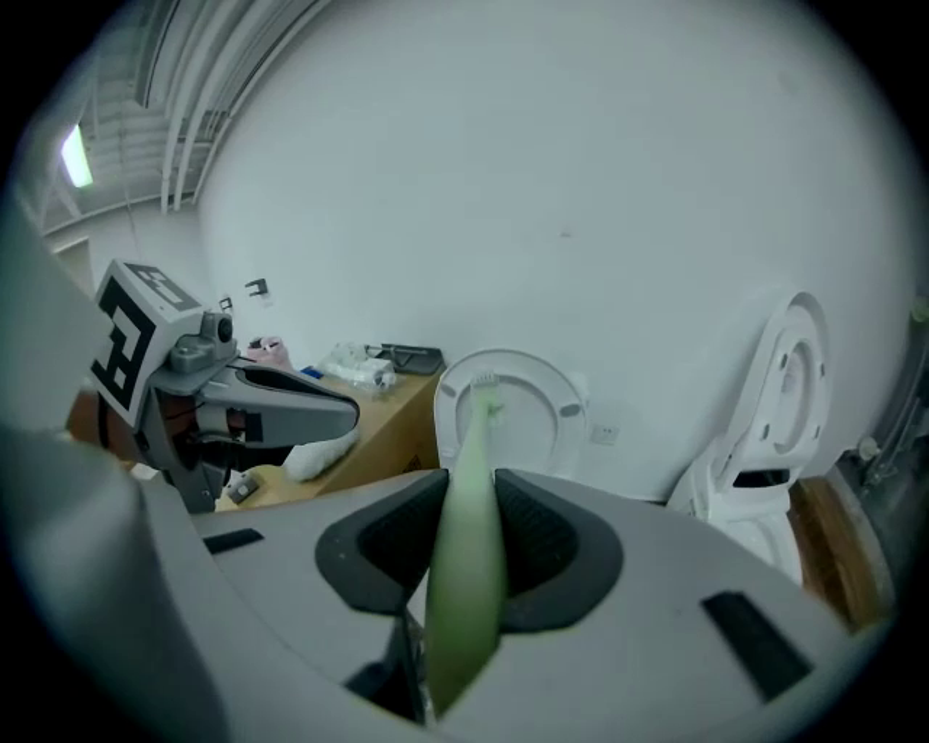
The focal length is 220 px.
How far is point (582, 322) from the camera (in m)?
0.560
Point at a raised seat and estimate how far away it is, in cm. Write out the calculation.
Location: (530, 415)
Edges: (434, 402), (587, 419)
Size in pixels = sqrt((587 - 434)^2 + (419 - 402)^2) = 154 px
Actual size: about 35.4 cm
Distance from the camera = focal length * actual size / size in pixels = 220 * 35.4 / 154 = 50.6 cm
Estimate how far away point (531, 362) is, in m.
0.419
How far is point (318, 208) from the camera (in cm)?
67.5
